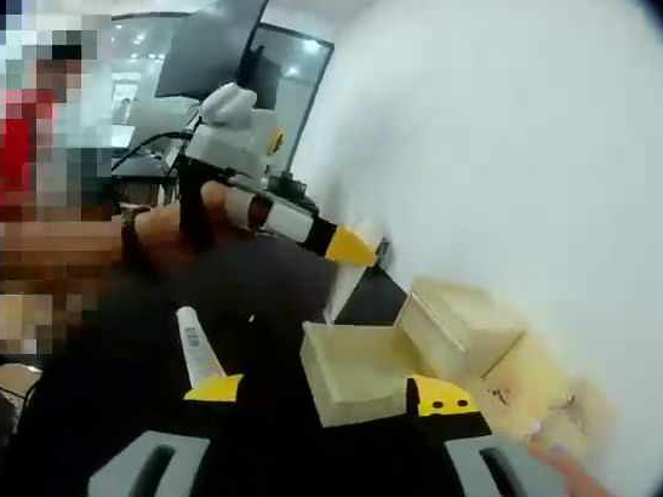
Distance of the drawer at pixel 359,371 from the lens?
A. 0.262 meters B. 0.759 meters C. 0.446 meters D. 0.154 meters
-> A. 0.262 meters
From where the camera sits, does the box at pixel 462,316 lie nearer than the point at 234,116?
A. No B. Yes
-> A. No
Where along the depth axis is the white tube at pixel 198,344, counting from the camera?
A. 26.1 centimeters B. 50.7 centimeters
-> A. 26.1 centimeters
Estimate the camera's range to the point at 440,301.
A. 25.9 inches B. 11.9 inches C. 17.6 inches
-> B. 11.9 inches
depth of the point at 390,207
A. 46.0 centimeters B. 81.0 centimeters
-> B. 81.0 centimeters
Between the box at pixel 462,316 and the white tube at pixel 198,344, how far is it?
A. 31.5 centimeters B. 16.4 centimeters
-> A. 31.5 centimeters
